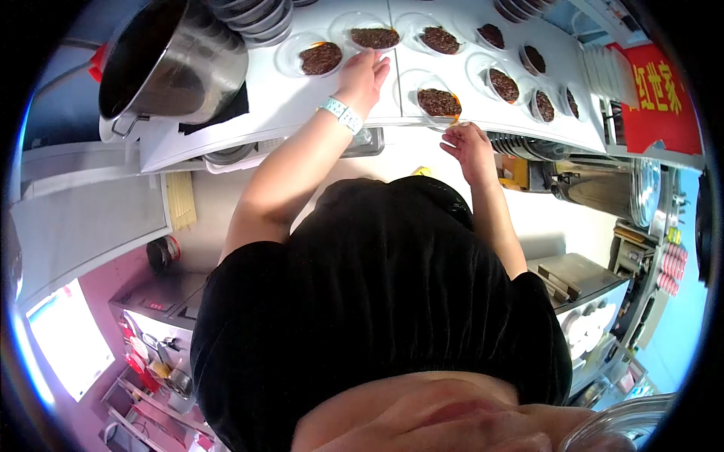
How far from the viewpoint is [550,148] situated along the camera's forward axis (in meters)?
0.556

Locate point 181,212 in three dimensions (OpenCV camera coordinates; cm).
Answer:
(-117.7, -10.4, 119.1)

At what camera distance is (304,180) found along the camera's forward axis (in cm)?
30.4

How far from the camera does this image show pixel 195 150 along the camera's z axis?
0.414 m

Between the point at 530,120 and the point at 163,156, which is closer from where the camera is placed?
the point at 530,120

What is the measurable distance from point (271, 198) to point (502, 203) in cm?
35.7

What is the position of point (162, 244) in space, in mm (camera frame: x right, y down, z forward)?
(-1538, 126, 1312)

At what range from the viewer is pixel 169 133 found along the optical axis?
390 mm

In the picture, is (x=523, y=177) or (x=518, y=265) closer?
(x=518, y=265)

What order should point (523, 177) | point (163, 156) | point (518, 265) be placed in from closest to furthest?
point (518, 265)
point (163, 156)
point (523, 177)

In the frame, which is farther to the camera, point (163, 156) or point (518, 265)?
point (163, 156)

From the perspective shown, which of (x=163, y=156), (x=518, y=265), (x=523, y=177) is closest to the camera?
(x=518, y=265)

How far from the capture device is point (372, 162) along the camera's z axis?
1.418 meters

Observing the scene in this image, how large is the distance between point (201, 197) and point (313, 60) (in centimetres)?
148.1

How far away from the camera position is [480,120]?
38.3 centimetres

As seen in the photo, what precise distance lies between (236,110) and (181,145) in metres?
0.175

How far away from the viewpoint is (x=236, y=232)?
26.9 centimetres

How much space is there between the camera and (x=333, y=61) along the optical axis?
35.0 cm

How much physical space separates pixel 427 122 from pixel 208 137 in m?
0.458

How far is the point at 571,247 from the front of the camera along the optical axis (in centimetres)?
140.2

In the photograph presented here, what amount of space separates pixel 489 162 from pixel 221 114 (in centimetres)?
52.5

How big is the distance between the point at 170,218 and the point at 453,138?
1.547 meters

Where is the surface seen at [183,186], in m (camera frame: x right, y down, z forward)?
(-1.185, -0.279, 1.209)
